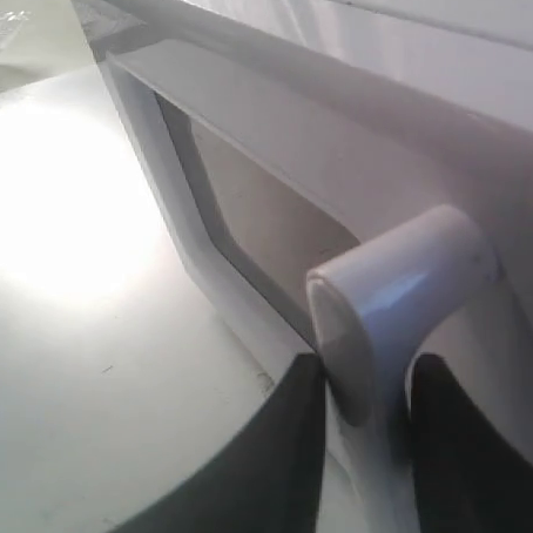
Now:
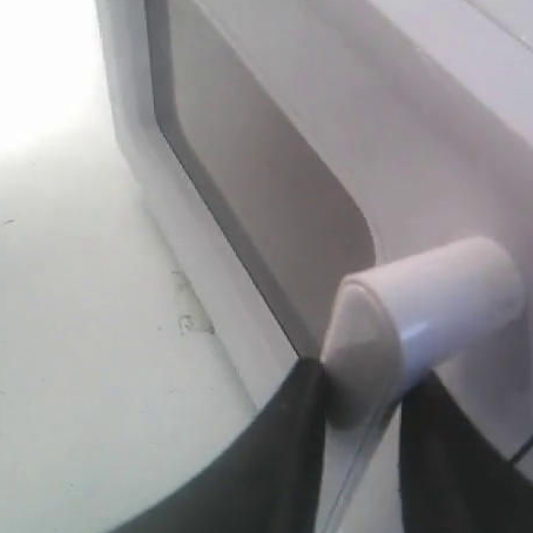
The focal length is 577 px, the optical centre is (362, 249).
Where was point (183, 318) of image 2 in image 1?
hidden
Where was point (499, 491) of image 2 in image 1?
on the gripper
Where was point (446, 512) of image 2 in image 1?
on the gripper
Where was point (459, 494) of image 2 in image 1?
on the gripper
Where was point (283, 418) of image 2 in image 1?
on the gripper
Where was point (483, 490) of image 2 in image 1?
on the gripper
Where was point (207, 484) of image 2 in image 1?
on the gripper
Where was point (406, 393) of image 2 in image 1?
on the gripper
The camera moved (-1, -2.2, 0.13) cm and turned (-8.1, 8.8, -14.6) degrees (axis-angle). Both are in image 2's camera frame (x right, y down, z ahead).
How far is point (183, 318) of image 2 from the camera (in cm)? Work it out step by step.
Match in image 1: hidden, so can't triangulate
Estimated depth ≈ 33.8 cm
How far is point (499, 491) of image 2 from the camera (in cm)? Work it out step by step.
Match in image 1: it moves with the camera, so can't triangulate
Estimated depth ≈ 7.3 cm
